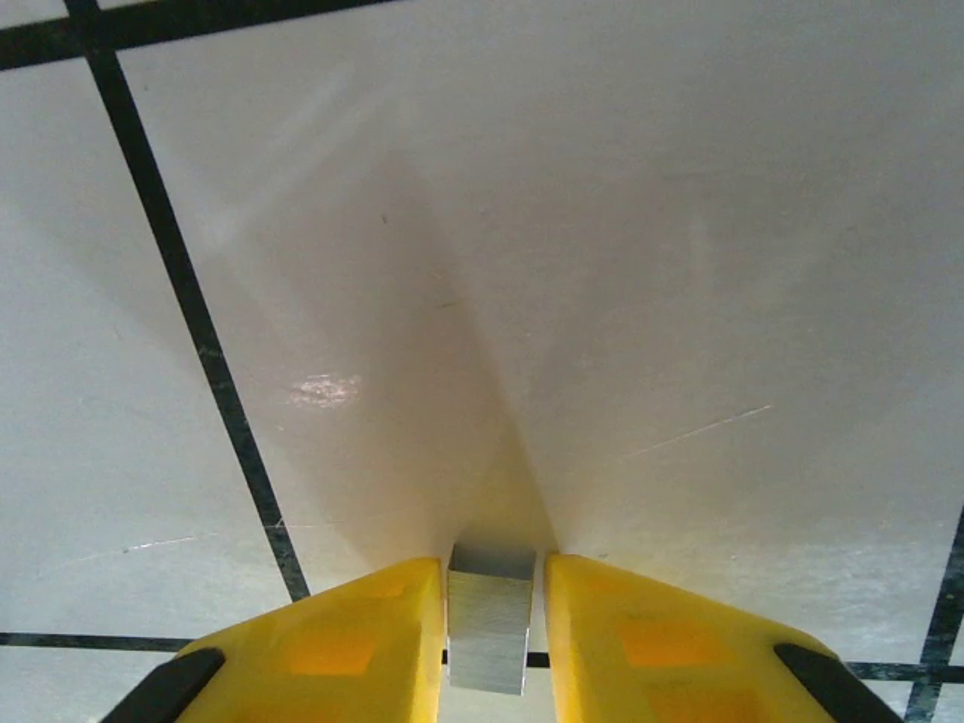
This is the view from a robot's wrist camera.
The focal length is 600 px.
Tell me the horizontal and vertical moves to align the end effector with the stapler at column 490, row 633. (in inches) Left by 0.0 inches / down by 0.3 inches.
